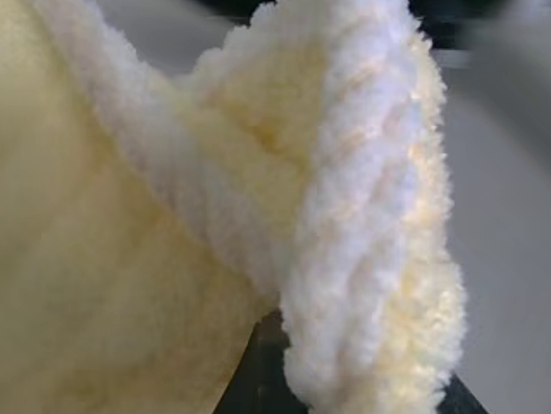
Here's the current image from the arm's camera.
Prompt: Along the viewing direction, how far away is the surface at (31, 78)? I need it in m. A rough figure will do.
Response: Depth: 0.11m.

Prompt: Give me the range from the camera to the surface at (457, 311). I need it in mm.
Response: About 66mm.

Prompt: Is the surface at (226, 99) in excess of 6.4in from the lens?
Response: No

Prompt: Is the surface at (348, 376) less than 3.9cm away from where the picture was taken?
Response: No

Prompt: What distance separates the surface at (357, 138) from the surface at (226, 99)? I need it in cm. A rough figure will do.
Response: Approximately 4cm.

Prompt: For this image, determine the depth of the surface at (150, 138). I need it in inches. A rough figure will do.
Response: 4in or so.

